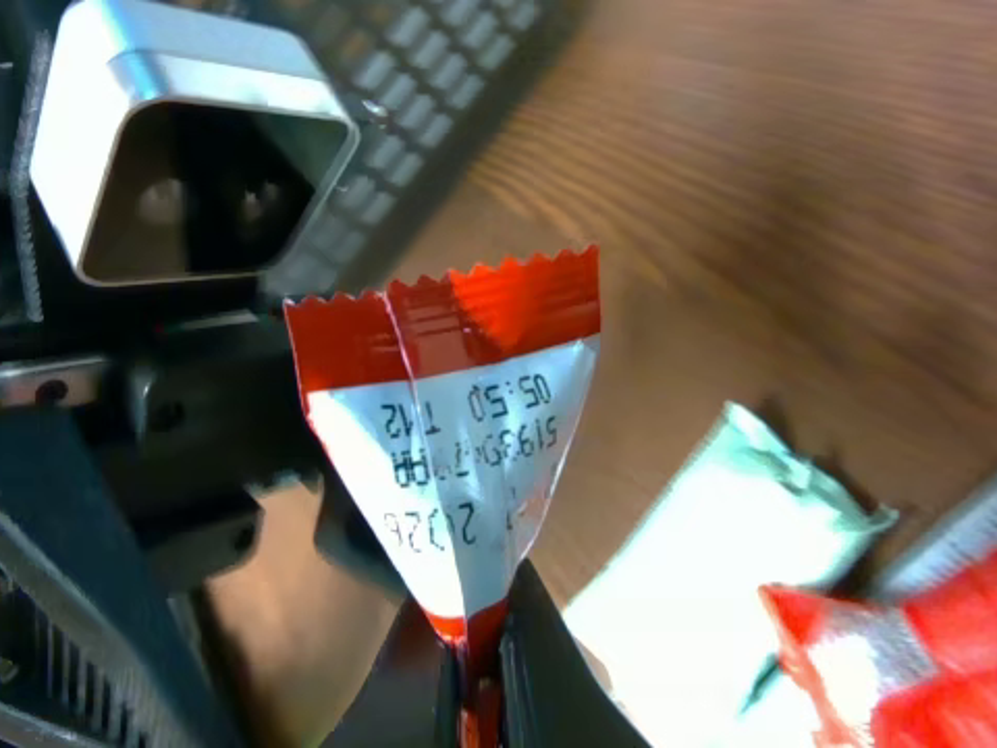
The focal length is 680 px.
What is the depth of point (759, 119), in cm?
38.7
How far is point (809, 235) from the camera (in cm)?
33.7
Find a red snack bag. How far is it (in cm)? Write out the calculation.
Location: (447, 362)
Opposite edges: (440, 280), (504, 608)
Span in pixels = √((504 − 440)² + (608 − 280)²) = 334 px
Real span ≈ 3.8 cm
Distance = focal length × real span ÷ span in pixels = 680 × 3.8 ÷ 334 = 7.7 cm
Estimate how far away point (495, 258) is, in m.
0.482
